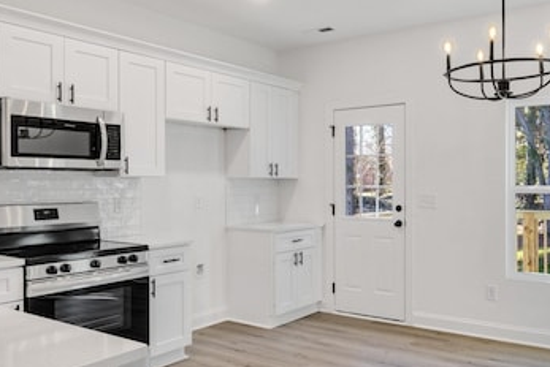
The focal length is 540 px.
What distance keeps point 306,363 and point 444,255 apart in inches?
61.9

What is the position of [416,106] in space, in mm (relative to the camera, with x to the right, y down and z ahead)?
(1293, -703, 4819)

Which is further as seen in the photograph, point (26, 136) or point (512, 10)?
point (512, 10)

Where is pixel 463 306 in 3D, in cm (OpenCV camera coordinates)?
(164, 107, 453)

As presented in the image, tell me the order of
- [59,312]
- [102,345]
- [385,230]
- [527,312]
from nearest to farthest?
[102,345] < [59,312] < [527,312] < [385,230]

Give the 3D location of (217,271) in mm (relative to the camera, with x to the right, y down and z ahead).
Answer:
(-512, 829, 5253)

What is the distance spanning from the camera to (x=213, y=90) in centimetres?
477

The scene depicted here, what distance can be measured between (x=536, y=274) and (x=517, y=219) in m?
0.48

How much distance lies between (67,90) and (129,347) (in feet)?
8.83

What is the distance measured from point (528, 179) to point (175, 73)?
3000mm

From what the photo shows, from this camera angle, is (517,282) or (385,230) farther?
(385,230)

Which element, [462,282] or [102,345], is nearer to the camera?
[102,345]

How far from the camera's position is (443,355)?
13.2 feet

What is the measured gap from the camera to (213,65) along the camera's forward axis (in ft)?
15.6

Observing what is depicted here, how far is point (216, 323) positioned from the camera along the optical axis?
518 centimetres

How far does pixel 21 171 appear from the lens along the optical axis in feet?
12.7

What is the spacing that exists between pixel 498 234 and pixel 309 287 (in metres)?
1.94

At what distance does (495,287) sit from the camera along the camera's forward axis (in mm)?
4330

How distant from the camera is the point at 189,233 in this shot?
16.4 feet

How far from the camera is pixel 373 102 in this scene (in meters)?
5.12

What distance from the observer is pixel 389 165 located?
505 cm

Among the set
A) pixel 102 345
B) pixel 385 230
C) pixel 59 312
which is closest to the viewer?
pixel 102 345

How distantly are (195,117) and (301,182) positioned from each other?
1.53 m
